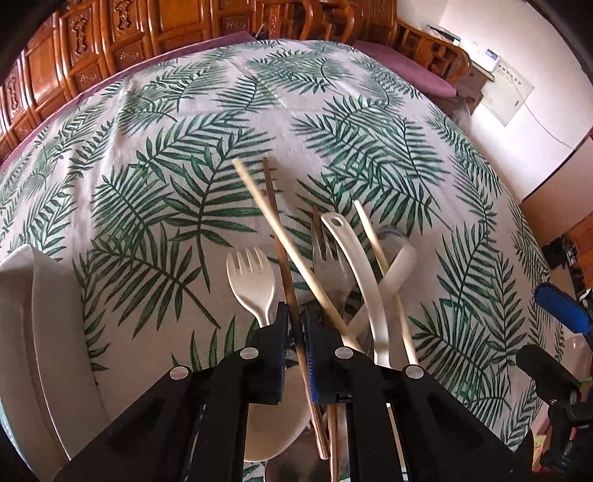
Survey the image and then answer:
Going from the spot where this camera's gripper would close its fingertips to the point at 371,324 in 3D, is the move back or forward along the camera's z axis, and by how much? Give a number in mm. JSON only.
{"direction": "back", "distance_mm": 20}

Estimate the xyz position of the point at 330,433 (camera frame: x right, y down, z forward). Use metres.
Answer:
(0.018, 0.094, 0.090)

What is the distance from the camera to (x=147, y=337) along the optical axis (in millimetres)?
114

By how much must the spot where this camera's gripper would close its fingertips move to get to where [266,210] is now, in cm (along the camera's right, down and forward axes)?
(-2.0, -6.3, 2.0)

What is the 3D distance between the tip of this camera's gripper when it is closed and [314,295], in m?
0.01

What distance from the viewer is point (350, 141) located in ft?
0.66

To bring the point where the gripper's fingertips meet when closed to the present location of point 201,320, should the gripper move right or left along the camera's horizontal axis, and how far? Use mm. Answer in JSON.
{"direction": "left", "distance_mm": 56}

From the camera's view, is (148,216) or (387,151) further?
(387,151)

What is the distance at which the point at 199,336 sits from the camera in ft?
0.39

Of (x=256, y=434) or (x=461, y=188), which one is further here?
(x=461, y=188)

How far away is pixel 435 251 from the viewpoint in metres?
0.16

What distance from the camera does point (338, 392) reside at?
63 millimetres

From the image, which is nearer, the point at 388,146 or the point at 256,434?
the point at 256,434

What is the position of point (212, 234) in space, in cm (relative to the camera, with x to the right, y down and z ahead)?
(-5.6, -1.2, 14.6)

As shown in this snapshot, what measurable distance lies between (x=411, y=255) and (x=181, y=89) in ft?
1.09

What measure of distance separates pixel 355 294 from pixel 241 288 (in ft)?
0.23

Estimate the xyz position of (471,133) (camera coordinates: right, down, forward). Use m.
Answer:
(1.261, -0.857, 1.105)

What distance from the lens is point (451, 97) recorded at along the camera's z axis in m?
0.66

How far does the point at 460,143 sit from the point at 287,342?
0.36 metres

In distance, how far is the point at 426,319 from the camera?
139 millimetres

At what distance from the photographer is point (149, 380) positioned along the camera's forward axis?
10.3 cm

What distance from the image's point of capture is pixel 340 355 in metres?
0.07

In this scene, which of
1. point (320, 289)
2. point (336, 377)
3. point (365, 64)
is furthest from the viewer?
point (365, 64)

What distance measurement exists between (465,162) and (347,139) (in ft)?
0.59

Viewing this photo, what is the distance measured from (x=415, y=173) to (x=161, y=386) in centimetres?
24.9

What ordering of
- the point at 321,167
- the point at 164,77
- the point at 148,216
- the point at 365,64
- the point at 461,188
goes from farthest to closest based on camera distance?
the point at 365,64 > the point at 164,77 > the point at 461,188 > the point at 321,167 > the point at 148,216

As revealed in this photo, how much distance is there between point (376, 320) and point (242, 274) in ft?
0.26
